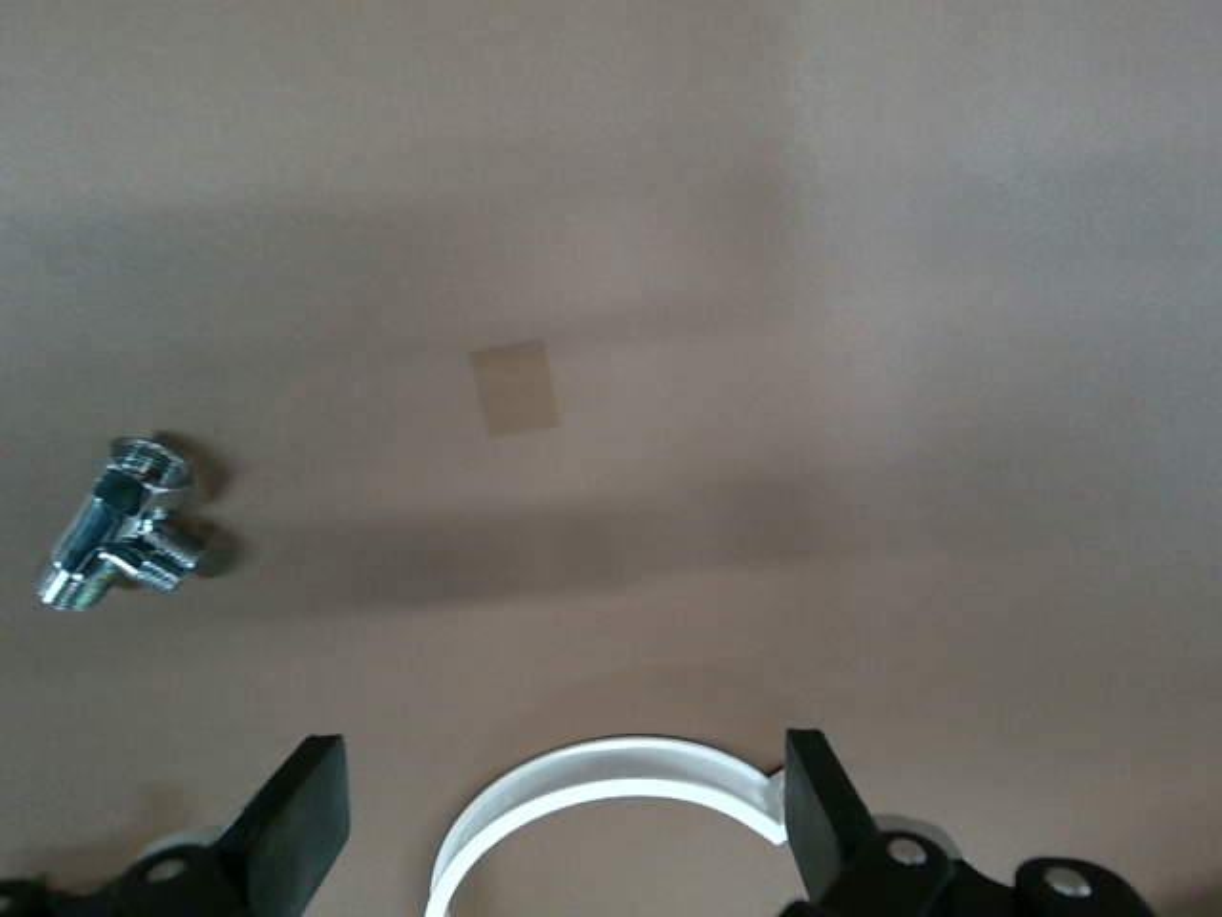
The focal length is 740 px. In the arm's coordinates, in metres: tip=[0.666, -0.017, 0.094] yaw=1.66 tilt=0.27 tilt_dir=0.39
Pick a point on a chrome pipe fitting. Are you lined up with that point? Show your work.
Chrome pipe fitting: at (117, 522)
Where the gripper would land: (562, 539)
Offset right in the picture ≈ -0.136 m
Offset up in the picture ≈ 0.023 m
Picture right, in the arm's axes = (cos(yaw), sin(yaw)) = (cos(1.66), sin(1.66)) = (-0.089, 0.996)
Picture up, in the arm's axes = (-sin(yaw), cos(yaw)) = (-0.996, -0.089)
Move = offset right * picture right + offset up * picture up = -0.136 * (-0.089, 0.996) + 0.023 * (-0.996, -0.089) = (-0.011, -0.138) m
New position = tip + move = (0.666, -0.017) + (-0.011, -0.138) = (0.655, -0.155) m
Length of the move = sqrt((-0.011)^2 + (-0.138)^2) = 0.138 m
Lined up (within 0.02 m)? 0.138 >= 0.02, so no
